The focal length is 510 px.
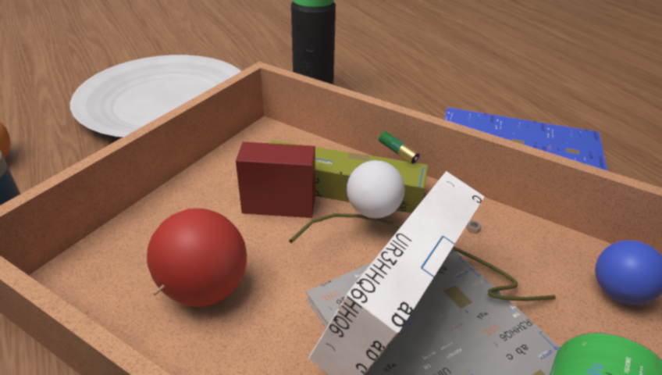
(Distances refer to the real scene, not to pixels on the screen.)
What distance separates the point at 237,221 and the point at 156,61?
396 mm

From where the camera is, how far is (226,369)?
0.398 meters

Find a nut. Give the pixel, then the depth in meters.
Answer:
(475, 228), 0.522 meters

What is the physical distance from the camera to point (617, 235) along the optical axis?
510mm

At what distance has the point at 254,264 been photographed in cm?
48.5

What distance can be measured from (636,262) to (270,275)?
318 mm

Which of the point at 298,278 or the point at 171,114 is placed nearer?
the point at 298,278

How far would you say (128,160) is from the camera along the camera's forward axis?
522 millimetres

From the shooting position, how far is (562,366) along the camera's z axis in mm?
330

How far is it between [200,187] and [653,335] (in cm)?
46.6

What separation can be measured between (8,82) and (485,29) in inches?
32.71

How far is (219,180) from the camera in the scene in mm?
586

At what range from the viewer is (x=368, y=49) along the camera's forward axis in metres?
0.893

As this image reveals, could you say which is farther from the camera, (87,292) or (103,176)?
(103,176)

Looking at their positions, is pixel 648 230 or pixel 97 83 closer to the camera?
pixel 648 230

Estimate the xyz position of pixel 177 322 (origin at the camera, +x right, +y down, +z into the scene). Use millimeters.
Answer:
(-131, 115, 432)

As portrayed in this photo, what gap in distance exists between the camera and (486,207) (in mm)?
559

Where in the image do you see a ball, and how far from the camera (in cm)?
(375, 189), 47.0 cm

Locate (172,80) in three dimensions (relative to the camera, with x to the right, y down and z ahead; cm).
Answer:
(-24.4, -16.5, 77.8)

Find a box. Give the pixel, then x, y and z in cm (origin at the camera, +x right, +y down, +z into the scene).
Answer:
(276, 179), at (-5.5, -0.8, 50.8)
